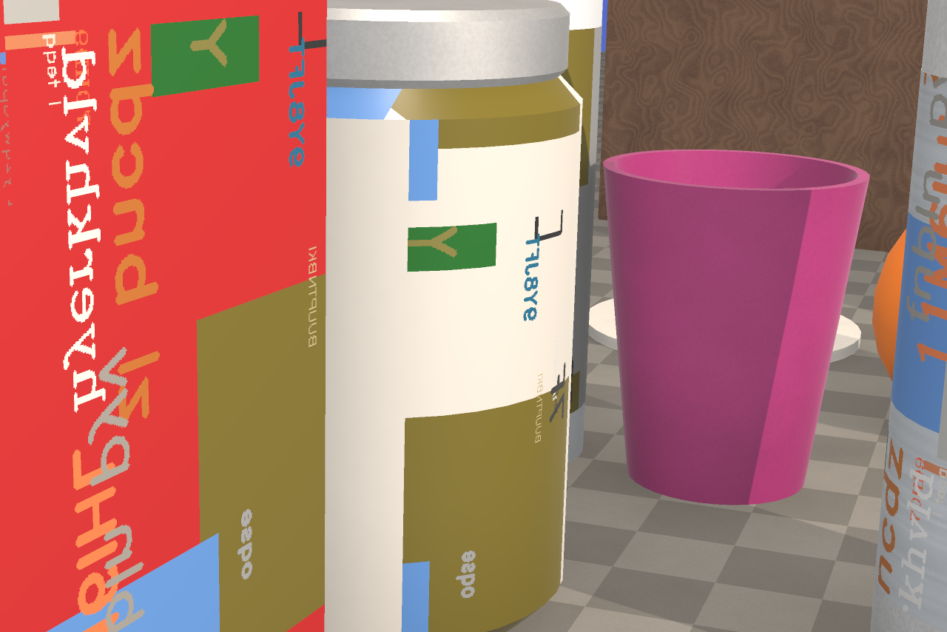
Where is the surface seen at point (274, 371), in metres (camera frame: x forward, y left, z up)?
(0.269, 0.033, -0.009)

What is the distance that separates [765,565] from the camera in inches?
15.48

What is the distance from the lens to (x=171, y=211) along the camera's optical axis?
237mm

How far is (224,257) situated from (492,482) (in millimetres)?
100

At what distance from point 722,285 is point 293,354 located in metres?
0.167

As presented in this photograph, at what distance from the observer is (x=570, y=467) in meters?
0.459

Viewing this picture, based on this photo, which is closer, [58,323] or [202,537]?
[58,323]

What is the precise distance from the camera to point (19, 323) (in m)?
0.210

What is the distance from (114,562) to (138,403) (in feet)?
0.076

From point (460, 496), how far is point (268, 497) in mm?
64

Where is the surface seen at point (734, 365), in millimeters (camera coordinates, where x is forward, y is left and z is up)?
(419, -67, -13)

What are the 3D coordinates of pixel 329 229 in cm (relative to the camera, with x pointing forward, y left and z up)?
(31.0, 2.8, 1.6)

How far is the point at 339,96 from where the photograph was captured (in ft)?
1.010

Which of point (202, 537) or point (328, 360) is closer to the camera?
point (202, 537)

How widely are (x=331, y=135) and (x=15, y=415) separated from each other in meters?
0.110

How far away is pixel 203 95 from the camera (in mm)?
241

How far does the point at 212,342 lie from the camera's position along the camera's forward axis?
25.1 cm

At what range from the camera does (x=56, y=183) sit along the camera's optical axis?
213mm

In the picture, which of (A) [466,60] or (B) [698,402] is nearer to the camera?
(A) [466,60]

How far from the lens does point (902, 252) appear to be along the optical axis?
0.486m

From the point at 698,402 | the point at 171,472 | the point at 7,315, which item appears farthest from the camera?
the point at 698,402

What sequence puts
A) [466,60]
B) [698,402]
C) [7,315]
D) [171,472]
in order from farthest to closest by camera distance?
[698,402]
[466,60]
[171,472]
[7,315]
